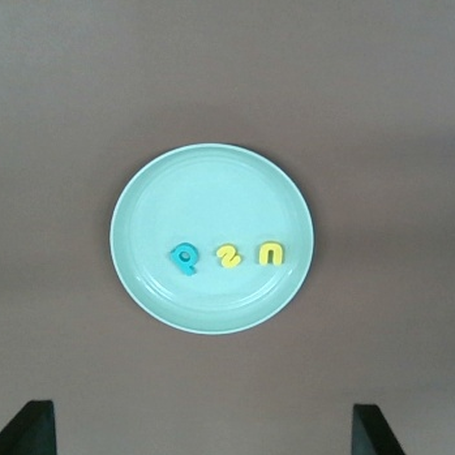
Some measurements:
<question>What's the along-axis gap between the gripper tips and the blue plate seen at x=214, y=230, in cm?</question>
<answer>35.3</answer>
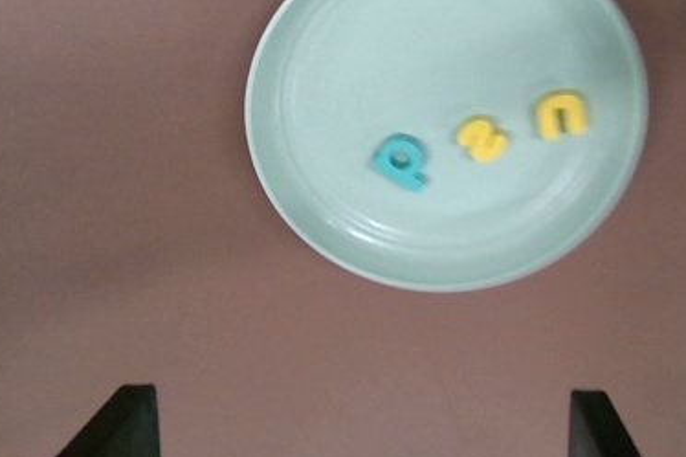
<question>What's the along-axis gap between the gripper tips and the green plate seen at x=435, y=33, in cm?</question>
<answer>20.4</answer>
